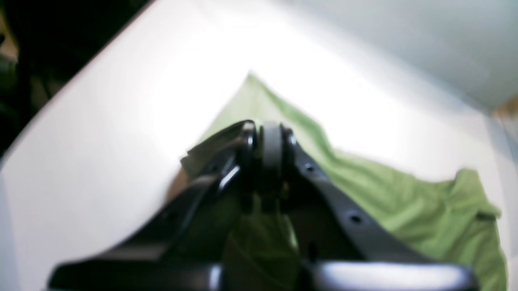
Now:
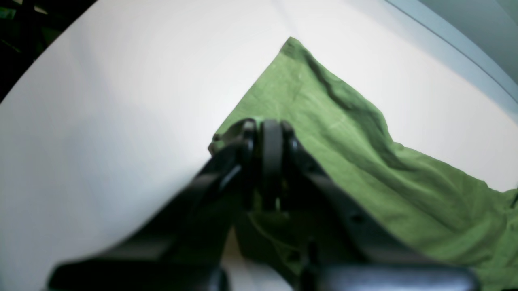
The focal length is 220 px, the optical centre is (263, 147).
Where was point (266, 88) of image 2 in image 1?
[232, 112]
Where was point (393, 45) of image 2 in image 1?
[331, 75]
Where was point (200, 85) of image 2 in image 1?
[180, 111]
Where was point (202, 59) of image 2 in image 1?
[181, 93]
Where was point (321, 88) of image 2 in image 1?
[276, 109]
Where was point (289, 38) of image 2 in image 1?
[249, 72]
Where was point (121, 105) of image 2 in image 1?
[119, 129]
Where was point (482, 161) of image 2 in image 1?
[409, 158]
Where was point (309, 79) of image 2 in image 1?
[266, 103]
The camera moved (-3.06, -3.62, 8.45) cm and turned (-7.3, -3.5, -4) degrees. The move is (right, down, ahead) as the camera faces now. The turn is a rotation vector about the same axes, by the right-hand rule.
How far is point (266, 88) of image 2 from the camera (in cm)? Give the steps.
Same point in image 1: (232, 112)
Lens distortion: small
With the camera's turn undone = (232, 112) rotated by (7.3, 3.5, 4) degrees = (248, 81)
Disparity in x = 248 − 266 = -18 px
Pixels from centre = 248 − 263 = -15 px
Depth = (focal length × move right − pixels from centre × move ahead) / disparity = (220 × (-3.06) − (-15) × 8.45) / (-18) = (-673.2 − (-126.75)) / (-18) = -546.45 / (-18) = 30.4 cm
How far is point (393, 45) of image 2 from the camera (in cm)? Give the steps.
Same point in image 1: (331, 75)
Lens distortion: small
With the camera's turn undone = (331, 75) rotated by (7.3, 3.5, 4) degrees = (356, 46)
Disparity in x = 356 − 393 = -37 px
Pixels from centre = 356 − 263 = 93 px
Depth = (focal length × move right − pixels from centre × move ahead) / disparity = (220 × (-3.06) − 93 × 8.45) / (-37) = (-673.2 − 785.85) / (-37) = -1459.05 / (-37) = 39.4 cm
